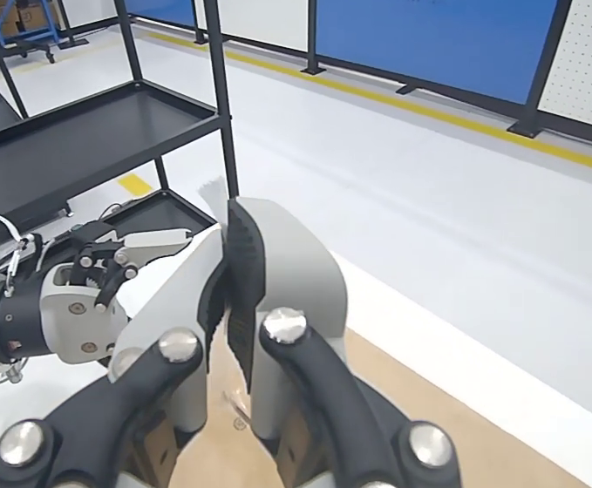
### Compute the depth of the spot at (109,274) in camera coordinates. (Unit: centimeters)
Around 28.7 centimeters.

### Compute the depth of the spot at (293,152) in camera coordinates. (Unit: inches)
The depth is 79.0 inches.

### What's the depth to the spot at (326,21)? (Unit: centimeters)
That's 249.7 centimeters.

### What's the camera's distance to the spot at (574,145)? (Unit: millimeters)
Close to 2095 millimeters.

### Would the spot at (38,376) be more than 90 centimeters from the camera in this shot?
No.

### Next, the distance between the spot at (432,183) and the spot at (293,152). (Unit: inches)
That's roughly 25.0 inches.

